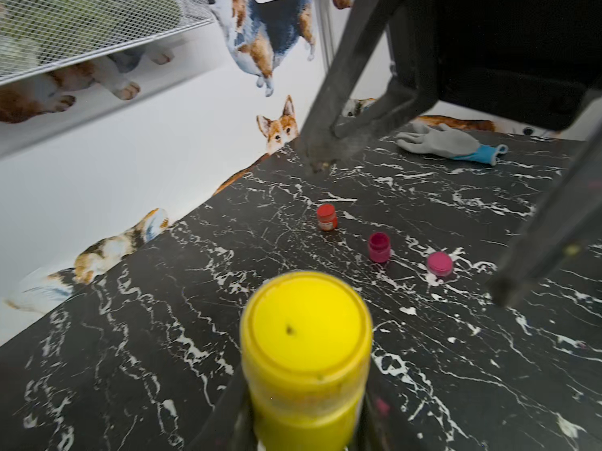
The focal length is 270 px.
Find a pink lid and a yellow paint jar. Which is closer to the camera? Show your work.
Pink lid: pixel (439, 260), depth ~ 38.7 cm
Yellow paint jar: pixel (305, 326), depth ~ 6.1 cm
Depths: 6.1 < 38.7
Closer to the camera: yellow paint jar
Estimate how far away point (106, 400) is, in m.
0.34
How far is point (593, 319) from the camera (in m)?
0.30
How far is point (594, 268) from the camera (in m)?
0.34
